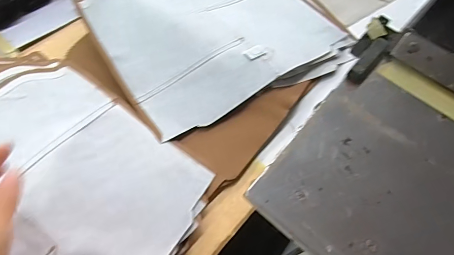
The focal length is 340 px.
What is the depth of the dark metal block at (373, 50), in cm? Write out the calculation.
Opposite edges: (389, 20), (346, 80)
Actual size ≈ 9.4 cm
Apparent size = √((389 − 346)² + (80 − 20)²) = 74 px
Depth = focal length × actual size ÷ apparent size = 340 × 9.4 ÷ 74 = 43.2 cm
